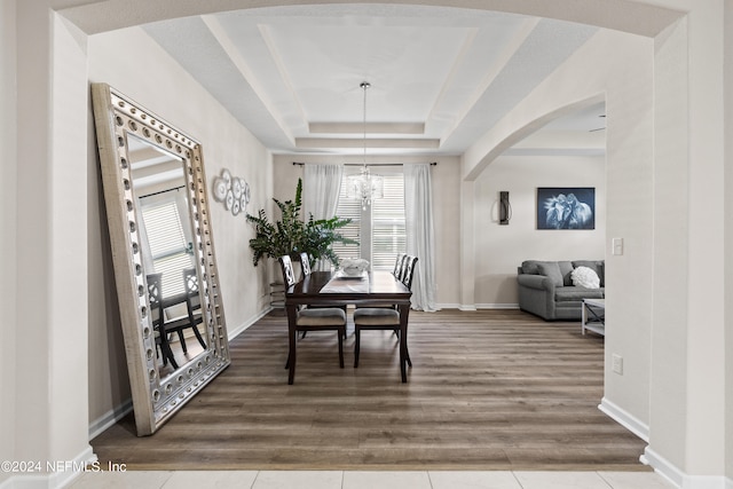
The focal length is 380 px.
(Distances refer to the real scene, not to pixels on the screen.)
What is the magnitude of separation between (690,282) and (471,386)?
1.72 meters

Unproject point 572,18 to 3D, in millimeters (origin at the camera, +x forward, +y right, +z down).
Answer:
(2086, 1122, -1232)

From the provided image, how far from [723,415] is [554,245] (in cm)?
507

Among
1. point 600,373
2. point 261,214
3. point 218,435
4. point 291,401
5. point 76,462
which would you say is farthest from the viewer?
point 261,214

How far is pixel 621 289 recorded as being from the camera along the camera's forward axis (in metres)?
2.49

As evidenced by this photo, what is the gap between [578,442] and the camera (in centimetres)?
221

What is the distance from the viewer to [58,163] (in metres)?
1.81

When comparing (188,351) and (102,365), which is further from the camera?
(188,351)

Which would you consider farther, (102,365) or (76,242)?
(102,365)

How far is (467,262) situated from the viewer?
6.34 m

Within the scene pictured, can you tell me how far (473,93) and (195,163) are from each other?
288 centimetres

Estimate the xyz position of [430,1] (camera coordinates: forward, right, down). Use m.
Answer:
(2.06, 0.34, -1.31)

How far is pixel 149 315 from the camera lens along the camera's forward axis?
2.40m

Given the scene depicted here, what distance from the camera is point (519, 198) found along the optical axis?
6566mm

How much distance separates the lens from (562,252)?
656 cm

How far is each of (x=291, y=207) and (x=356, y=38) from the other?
3.05m

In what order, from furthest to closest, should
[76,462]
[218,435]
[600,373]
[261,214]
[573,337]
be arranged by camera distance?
[261,214] → [573,337] → [600,373] → [218,435] → [76,462]

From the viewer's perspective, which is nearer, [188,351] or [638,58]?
[638,58]

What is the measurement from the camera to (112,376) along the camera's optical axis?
242 cm

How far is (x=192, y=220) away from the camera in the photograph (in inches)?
128

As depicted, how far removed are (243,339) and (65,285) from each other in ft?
8.90

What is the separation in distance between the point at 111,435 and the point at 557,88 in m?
4.11

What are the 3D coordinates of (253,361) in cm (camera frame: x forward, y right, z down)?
(363, -107, 111)
